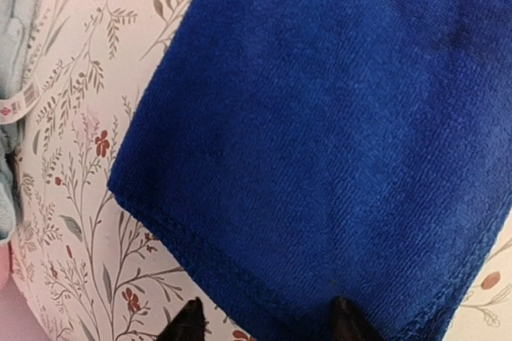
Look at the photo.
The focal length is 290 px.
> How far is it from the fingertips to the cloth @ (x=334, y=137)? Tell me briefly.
The straight-line distance between the gripper tips and the cloth @ (x=334, y=137) is 6.5 cm.
